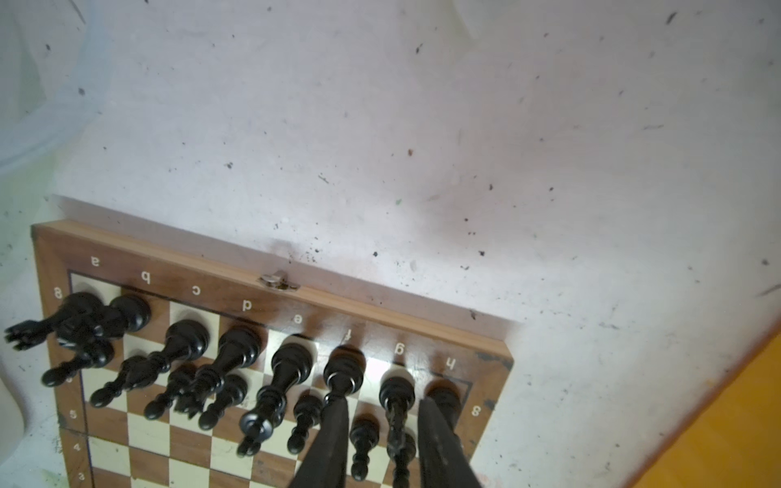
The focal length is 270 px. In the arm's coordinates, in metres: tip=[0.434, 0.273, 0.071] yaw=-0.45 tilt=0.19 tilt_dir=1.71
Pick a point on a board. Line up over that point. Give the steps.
Board: at (422, 338)
Where the gripper would land: (388, 342)
Gap right in the image ≈ 0.015 m
Gap up in the image ≈ 0.003 m
Image right, in the arm's axes = (cos(yaw), sin(yaw)) = (cos(-0.45), sin(-0.45)) = (0.900, -0.435)
Image up, in the arm's axes = (-sin(yaw), cos(yaw)) = (0.435, 0.900)
Move = gap right · image right + gap up · image up = 0.015 · (0.900, -0.435) + 0.003 · (0.435, 0.900) = (0.015, -0.004) m
Target = tip + move = (0.434, 0.273) + (0.015, -0.004) = (0.449, 0.269) m
Distance to move = √(0.015² + (-0.004)²) = 0.016 m
Lined up before moving (within 0.02 m)? 0.016 < 0.02, so yes
